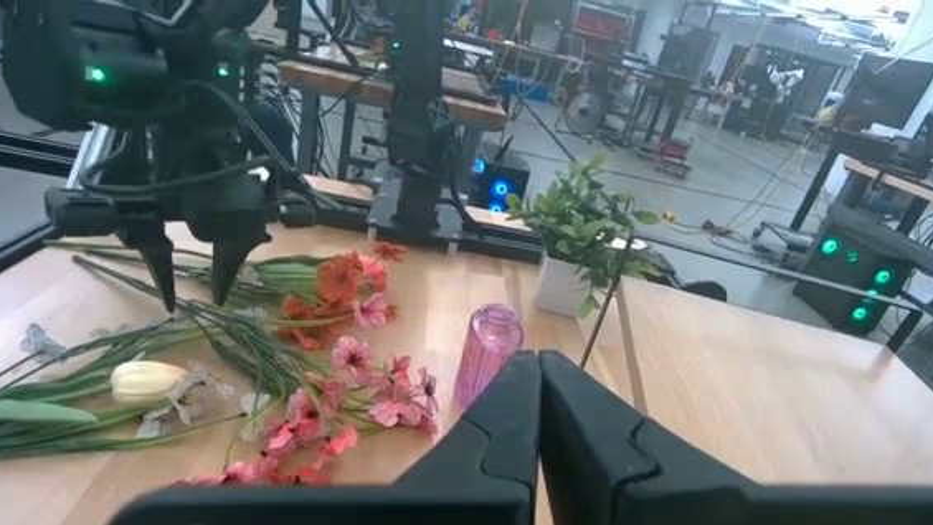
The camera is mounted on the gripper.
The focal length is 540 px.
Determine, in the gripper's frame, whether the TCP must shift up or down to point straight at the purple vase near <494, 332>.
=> down
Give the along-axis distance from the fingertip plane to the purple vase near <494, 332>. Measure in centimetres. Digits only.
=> 29.3
